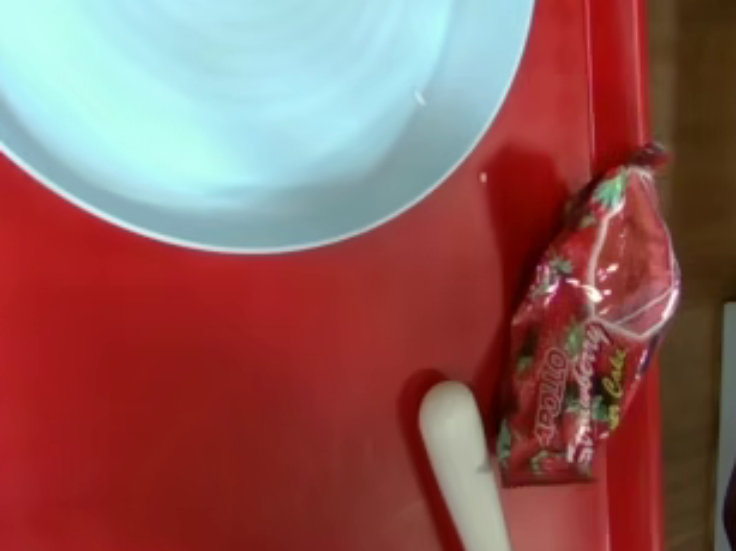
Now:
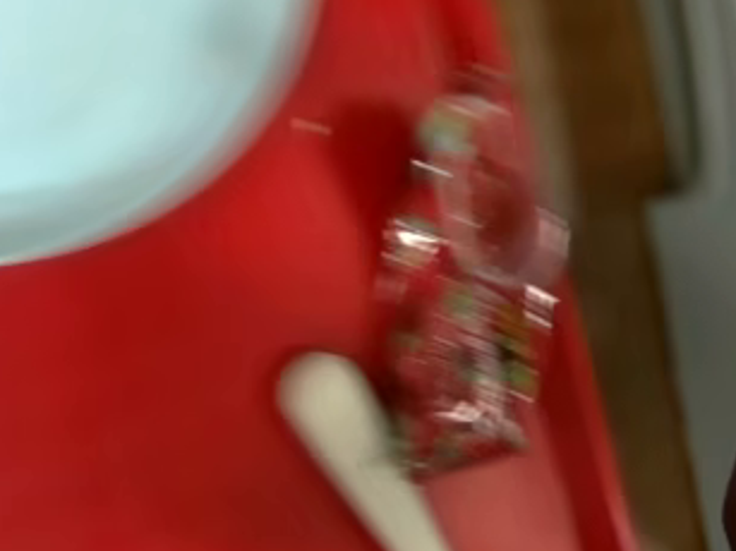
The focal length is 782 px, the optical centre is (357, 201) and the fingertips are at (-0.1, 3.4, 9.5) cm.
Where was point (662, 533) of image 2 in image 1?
out of view
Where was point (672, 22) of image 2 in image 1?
out of view
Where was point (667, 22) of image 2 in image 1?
out of view
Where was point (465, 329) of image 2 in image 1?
[574, 363]
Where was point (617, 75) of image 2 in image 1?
[727, 179]
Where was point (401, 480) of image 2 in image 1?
[495, 491]
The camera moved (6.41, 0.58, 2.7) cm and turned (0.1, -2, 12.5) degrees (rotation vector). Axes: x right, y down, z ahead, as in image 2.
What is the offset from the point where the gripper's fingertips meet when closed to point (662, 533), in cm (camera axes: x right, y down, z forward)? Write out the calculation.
Same point in image 1: out of view, so can't triangulate
Estimated depth ~ 30.0 cm
Right of the camera ~ 11.8 cm
Down from the camera ~ 12.9 cm
From the fingertips = (right, down, depth) - fingertips = (11.8, 12.9, 30.0) - (-0.1, 3.4, 9.5) = (11.9, 9.5, 20.5) cm
Would closing now pinch that exact spot? no
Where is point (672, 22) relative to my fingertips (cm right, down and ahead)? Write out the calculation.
Same point in image 1: out of view, so can't triangulate
Estimated depth ~ 30.4 cm
Right of the camera = (x - centre x) * depth / focal length = (672 - 357) * 30.4 / 782 = 12.2 cm
Down from the camera = (y - centre y) * depth / focal length = (22 - 201) * 30.4 / 782 = -7.0 cm
From the fingertips = (right, down, depth) - fingertips = (12.2, -7.0, 30.4) - (-0.1, 3.4, 9.5) = (12.3, -10.4, 20.9) cm
Would closing now pinch that exact spot? no
